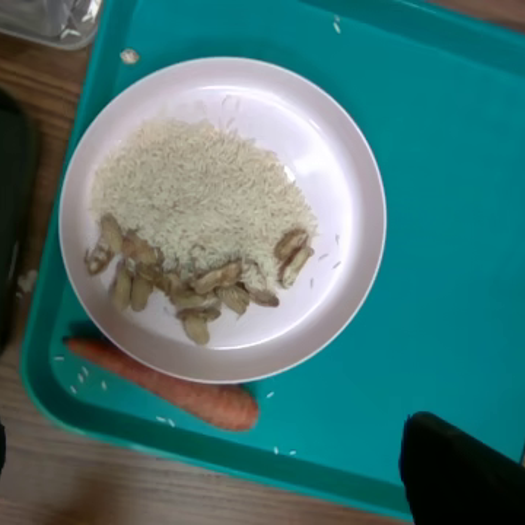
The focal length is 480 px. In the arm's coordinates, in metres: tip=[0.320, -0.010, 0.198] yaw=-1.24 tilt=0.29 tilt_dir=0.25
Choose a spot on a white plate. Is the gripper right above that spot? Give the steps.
White plate: at (242, 94)
Spot straight below the gripper: (195, 267)
Error right in the picture ≈ 0.027 m
Error up in the picture ≈ 0.099 m
Picture right, in the arm's axes = (cos(yaw), sin(yaw)) = (cos(-1.24), sin(-1.24)) = (0.325, -0.946)
Picture up, in the arm's axes = (-sin(yaw), cos(yaw)) = (0.946, 0.325)
Move = error right · picture right + error up · picture up = 0.027 · (0.325, -0.946) + 0.099 · (0.946, 0.325) = (0.102, 0.007) m
Target = tip + move = (0.320, -0.010) + (0.102, 0.007) = (0.422, -0.003) m
Length of the move = √(0.102² + 0.007²) = 0.102 m
Lined up (within 0.02 m)? 0.102 ≥ 0.02, so no
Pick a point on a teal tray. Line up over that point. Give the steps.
Teal tray: at (489, 111)
Spot straight below the gripper: (195, 267)
Error right in the picture ≈ 0.174 m
Error up in the picture ≈ 0.093 m
Picture right, in the arm's axes = (cos(yaw), sin(yaw)) = (cos(-1.24), sin(-1.24)) = (0.325, -0.946)
Picture up, in the arm's axes = (-sin(yaw), cos(yaw)) = (0.946, 0.325)
Move = error right · picture right + error up · picture up = 0.174 · (0.325, -0.946) + 0.093 · (0.946, 0.325) = (0.145, -0.134) m
Target = tip + move = (0.320, -0.010) + (0.145, -0.134) = (0.465, -0.144) m
Length of the move = √(0.145² + (-0.134)²) = 0.197 m
Lined up to begin with (within 0.02 m)? 0.197 ≥ 0.02, so no
